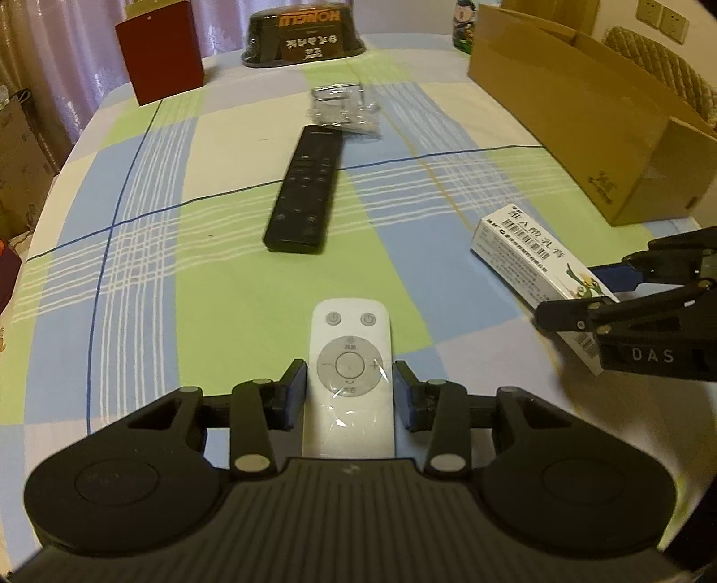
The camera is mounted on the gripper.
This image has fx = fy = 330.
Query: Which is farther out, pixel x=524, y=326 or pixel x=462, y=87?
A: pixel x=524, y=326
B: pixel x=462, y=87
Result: B
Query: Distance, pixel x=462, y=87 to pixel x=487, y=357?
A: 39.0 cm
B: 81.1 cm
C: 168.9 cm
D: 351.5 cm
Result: A
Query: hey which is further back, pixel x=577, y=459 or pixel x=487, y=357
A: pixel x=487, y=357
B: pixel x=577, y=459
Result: A
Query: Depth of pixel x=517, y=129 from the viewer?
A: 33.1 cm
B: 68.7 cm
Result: A
